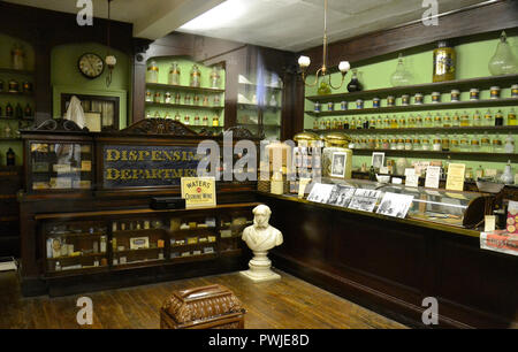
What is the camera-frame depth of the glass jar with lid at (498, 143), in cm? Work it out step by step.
Edges: (497, 134), (497, 152)
Actual size parallel to the image plane ≈ 23.7 cm
Apparent size = 152 - 134 = 18 px
Focal length ≈ 400 px
Distance = focal length * actual size / apparent size = 400 * 23.7 / 18 = 526.7 cm
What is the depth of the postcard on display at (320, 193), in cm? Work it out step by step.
Edges: (324, 183), (316, 202)
Actual size parallel to the image plane ≈ 22.9 cm
Apparent size = sqrt((324 - 316)^2 + (202 - 183)^2) = 21 px
Distance = focal length * actual size / apparent size = 400 * 22.9 / 21 = 436.2 cm
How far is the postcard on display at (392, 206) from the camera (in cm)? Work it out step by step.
Edges: (380, 201), (410, 207)
Actual size parallel to the image plane ≈ 28.2 cm
Apparent size = sqrt((410 - 380)^2 + (207 - 201)^2) = 31 px
Distance = focal length * actual size / apparent size = 400 * 28.2 / 31 = 363.9 cm
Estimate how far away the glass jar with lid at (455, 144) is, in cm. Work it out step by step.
Edges: (454, 134), (454, 151)
Actual size parallel to the image plane ≈ 24.3 cm
Apparent size = 151 - 134 = 17 px
Distance = focal length * actual size / apparent size = 400 * 24.3 / 17 = 571.8 cm
